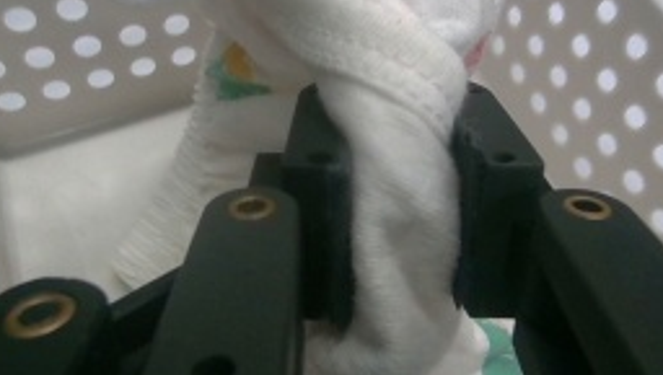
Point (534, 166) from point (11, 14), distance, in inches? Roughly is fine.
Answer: 6in
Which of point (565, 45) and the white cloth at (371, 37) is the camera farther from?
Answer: point (565, 45)
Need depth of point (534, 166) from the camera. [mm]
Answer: 85mm
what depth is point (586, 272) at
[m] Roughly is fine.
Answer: 0.07m
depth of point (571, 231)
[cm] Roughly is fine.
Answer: 7cm
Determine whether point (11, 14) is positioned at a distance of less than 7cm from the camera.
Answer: no
